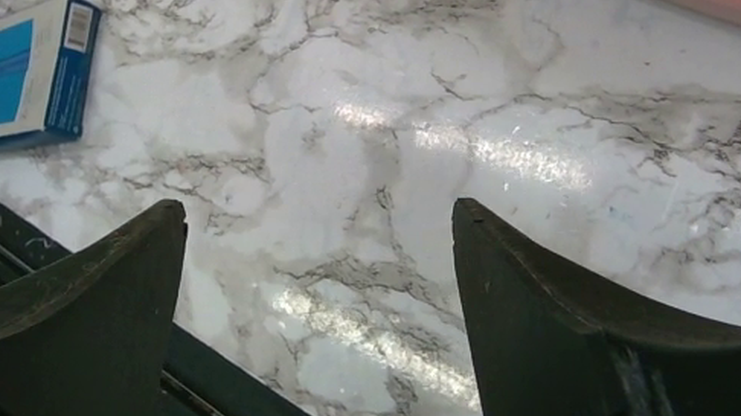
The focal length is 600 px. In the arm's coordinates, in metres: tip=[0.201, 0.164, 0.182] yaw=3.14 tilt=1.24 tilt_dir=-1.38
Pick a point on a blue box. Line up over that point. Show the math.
Blue box: pixel (6, 84)
Where the gripper would land: (499, 268)
Offset right in the picture ≈ -0.382 m
Offset up in the picture ≈ 0.166 m
Picture right, in the arm's axes = (cos(yaw), sin(yaw)) = (cos(3.14), sin(3.14)) = (-1.000, 0.002)
Picture up, in the arm's axes = (-sin(yaw), cos(yaw)) = (-0.002, -1.000)
Move = offset right × picture right + offset up × picture up = -0.382 × (-1.000, 0.002) + 0.166 × (-0.002, -1.000) = (0.382, -0.167) m
New position = tip + move = (0.201, 0.164) + (0.382, -0.167) = (0.583, -0.003) m
Length of the move = √(0.382² + (-0.167)²) = 0.417 m
Lined up to begin with (within 0.02 m)? 0.417 ≥ 0.02, so no
